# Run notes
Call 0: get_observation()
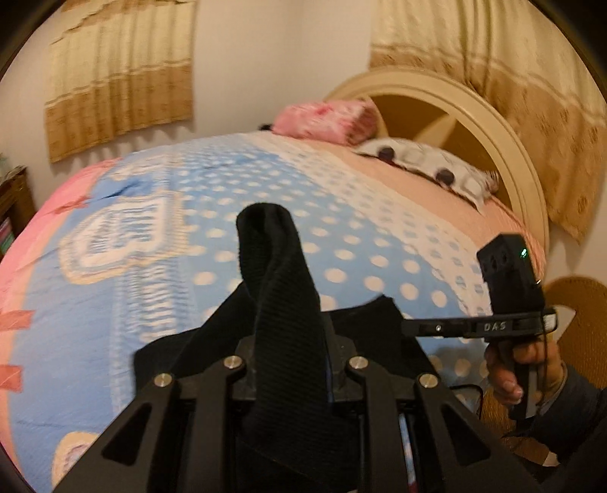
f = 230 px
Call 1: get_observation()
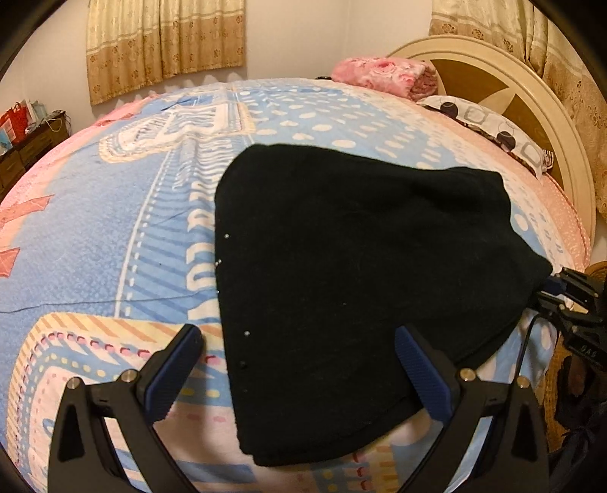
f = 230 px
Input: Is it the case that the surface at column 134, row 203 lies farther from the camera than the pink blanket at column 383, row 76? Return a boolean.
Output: false
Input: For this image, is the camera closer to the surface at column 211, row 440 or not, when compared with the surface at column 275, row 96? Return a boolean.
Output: true
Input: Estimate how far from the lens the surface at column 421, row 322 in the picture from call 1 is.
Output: From the lens, the surface at column 421, row 322 in the picture from call 1 is about 10.2 centimeters away.
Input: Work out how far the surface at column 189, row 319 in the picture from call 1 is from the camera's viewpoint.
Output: Judging by eye, the surface at column 189, row 319 in the picture from call 1 is 11.5 centimeters from the camera.
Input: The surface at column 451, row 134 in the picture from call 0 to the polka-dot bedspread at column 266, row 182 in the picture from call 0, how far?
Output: distance from the surface at column 451, row 134 in the picture from call 0 to the polka-dot bedspread at column 266, row 182 in the picture from call 0 is roughly 98.9 centimeters
